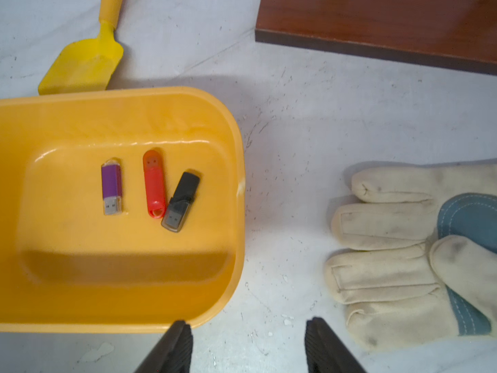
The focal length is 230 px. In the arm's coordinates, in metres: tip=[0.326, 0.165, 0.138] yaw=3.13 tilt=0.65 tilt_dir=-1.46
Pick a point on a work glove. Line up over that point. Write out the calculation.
Work glove: at (465, 235)
Where the gripper would land: (259, 284)
Gap right in the image ~ 0.182 m
Gap up in the image ~ 0.043 m
Image right, in the arm's axes = (cos(yaw), sin(yaw)) = (cos(3.13), sin(3.13)) = (-1.000, 0.012)
Image up, in the arm's axes = (-sin(yaw), cos(yaw)) = (-0.012, -1.000)
Move = gap right * image right + gap up * image up = 0.182 * (-1.000, 0.012) + 0.043 * (-0.012, -1.000) = (-0.183, -0.041) m
New position = tip + move = (0.326, 0.165) + (-0.183, -0.041) = (0.143, 0.124) m
Length of the move = sqrt((-0.183)**2 + (-0.041)**2) = 0.188 m
Lined up before the move (within 0.02 m)? 0.188 >= 0.02, so no
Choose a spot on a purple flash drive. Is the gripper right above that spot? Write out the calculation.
Purple flash drive: at (112, 181)
Where the gripper would land: (259, 284)
Gap right in the image ~ -0.148 m
Gap up in the image ~ 0.091 m
Image right, in the arm's axes = (cos(yaw), sin(yaw)) = (cos(3.13), sin(3.13)) = (-1.000, 0.012)
Image up, in the arm's axes = (-sin(yaw), cos(yaw)) = (-0.012, -1.000)
Move = gap right * image right + gap up * image up = -0.148 * (-1.000, 0.012) + 0.091 * (-0.012, -1.000) = (0.147, -0.093) m
New position = tip + move = (0.326, 0.165) + (0.147, -0.093) = (0.473, 0.072) m
Length of the move = sqrt(0.147**2 + (-0.093)**2) = 0.174 m
Lined up (within 0.02 m)? 0.174 >= 0.02, so no
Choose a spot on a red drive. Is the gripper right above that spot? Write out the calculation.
Red drive: at (153, 164)
Where the gripper would land: (259, 284)
Gap right in the image ~ -0.106 m
Gap up in the image ~ 0.108 m
Image right, in the arm's axes = (cos(yaw), sin(yaw)) = (cos(3.13), sin(3.13)) = (-1.000, 0.012)
Image up, in the arm's axes = (-sin(yaw), cos(yaw)) = (-0.012, -1.000)
Move = gap right * image right + gap up * image up = -0.106 * (-1.000, 0.012) + 0.108 * (-0.012, -1.000) = (0.105, -0.109) m
New position = tip + move = (0.326, 0.165) + (0.105, -0.109) = (0.431, 0.056) m
Length of the move = sqrt(0.105**2 + (-0.109)**2) = 0.151 m
Lined up (within 0.02 m)? 0.151 >= 0.02, so no
